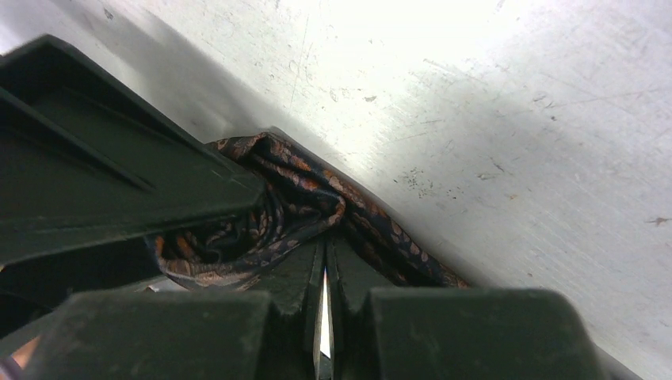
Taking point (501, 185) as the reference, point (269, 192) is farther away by 5 cm.
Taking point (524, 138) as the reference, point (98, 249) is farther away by 6 cm.
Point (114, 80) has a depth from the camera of 11 cm.
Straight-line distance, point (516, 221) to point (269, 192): 9 cm.
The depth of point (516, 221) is 9 cm.
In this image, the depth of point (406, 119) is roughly 9 cm.
